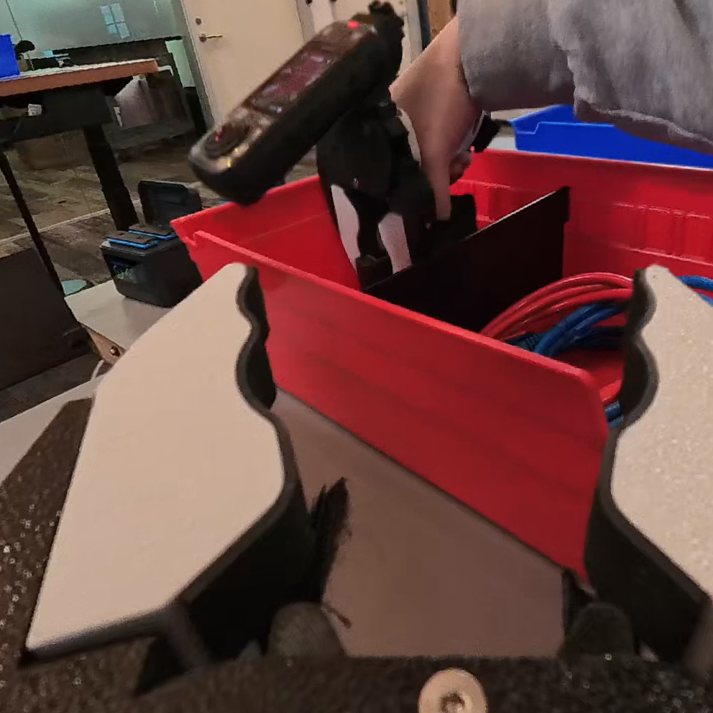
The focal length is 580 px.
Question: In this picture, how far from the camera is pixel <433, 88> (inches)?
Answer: About 12.1 in.

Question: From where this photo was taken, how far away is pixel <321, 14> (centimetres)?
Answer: About 429.6 cm.

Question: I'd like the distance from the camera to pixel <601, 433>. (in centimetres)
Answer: About 16.1 cm.

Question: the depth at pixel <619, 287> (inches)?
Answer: About 11.6 in.

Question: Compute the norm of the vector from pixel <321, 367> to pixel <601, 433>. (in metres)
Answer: About 0.160 m.

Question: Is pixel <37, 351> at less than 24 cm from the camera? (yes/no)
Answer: No.

